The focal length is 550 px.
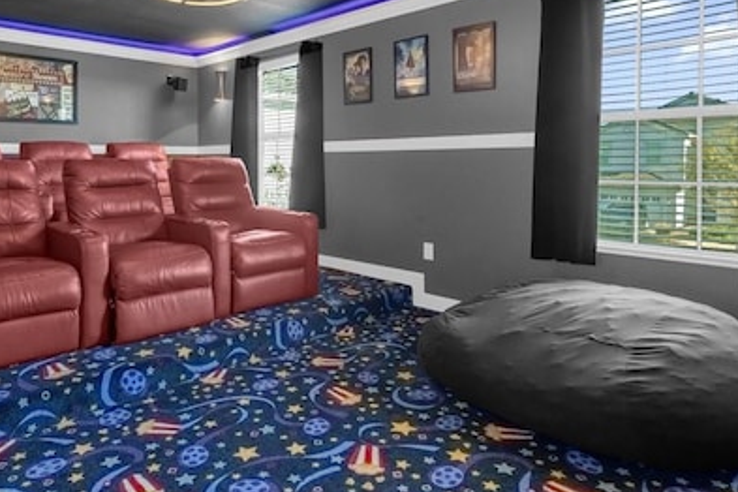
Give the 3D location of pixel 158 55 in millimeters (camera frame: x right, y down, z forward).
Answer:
(-2482, -2249, 6018)

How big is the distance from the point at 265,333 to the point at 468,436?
4.19 ft

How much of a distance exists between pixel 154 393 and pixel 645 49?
330 centimetres

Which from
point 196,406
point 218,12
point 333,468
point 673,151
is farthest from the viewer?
point 218,12

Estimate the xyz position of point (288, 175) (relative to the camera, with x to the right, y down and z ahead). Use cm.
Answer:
(-86, -75, 567)

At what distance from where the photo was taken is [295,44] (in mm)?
5235

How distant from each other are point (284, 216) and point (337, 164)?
4.13 feet

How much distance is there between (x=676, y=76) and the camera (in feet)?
10.9

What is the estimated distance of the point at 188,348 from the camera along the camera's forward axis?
9.22 feet

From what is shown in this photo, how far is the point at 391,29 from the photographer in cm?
443

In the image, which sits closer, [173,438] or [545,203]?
[173,438]

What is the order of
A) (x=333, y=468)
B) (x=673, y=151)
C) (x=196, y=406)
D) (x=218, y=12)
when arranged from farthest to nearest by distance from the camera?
(x=218, y=12) → (x=673, y=151) → (x=196, y=406) → (x=333, y=468)

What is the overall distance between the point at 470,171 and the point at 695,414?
2.28 meters

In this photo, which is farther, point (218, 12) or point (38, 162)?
point (218, 12)

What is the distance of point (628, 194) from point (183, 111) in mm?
4901

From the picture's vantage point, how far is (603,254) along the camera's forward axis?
3603mm

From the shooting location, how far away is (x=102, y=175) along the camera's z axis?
326 centimetres

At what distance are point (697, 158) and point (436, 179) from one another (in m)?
1.60

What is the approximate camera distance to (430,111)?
14.0 ft

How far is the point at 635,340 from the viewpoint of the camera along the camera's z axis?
238 centimetres

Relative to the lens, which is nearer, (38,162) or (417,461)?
(417,461)

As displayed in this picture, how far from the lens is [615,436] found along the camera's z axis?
2196mm

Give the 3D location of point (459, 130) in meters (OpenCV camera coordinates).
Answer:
(0.63, -0.86, 4.14)
